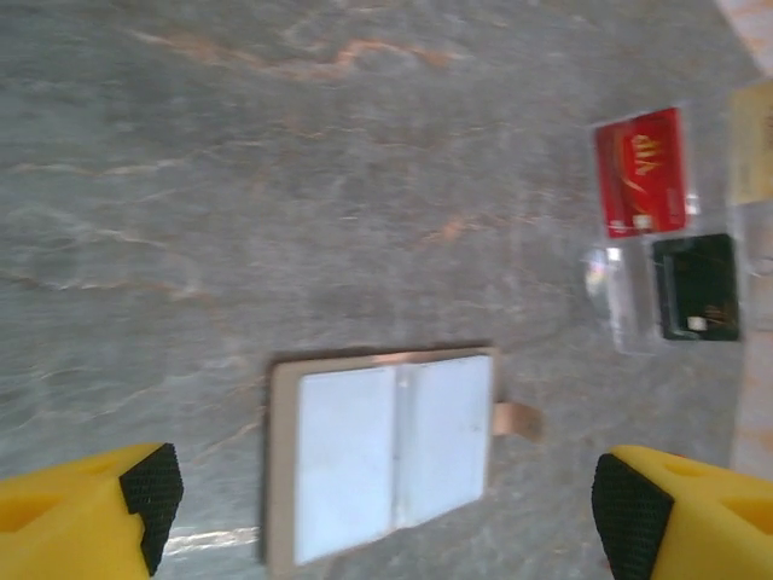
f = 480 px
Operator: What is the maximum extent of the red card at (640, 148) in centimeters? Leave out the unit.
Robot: 8.9
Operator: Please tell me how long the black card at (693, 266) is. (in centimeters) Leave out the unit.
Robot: 8.6
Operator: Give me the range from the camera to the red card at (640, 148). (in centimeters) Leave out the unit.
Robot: 35.8
